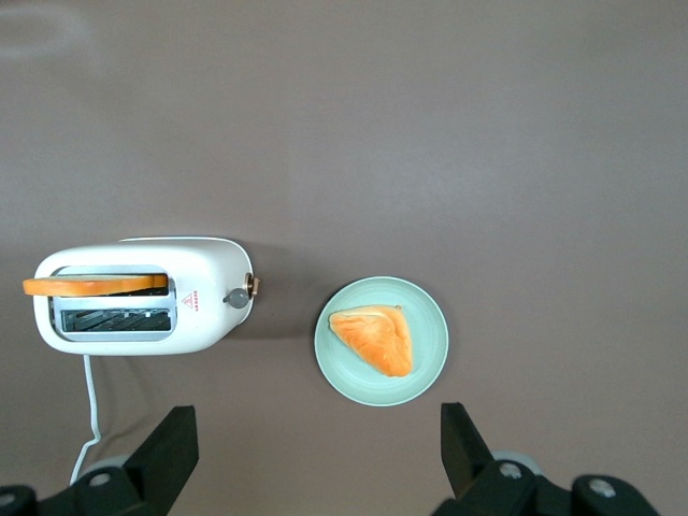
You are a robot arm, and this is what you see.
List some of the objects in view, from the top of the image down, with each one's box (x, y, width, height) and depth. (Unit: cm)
- white toaster: [33, 236, 225, 120], 47.6 cm
- bread slice: [23, 274, 145, 23], 40.3 cm
- light green plate: [315, 276, 133, 130], 63.9 cm
- bread slice: [329, 305, 84, 71], 59.6 cm

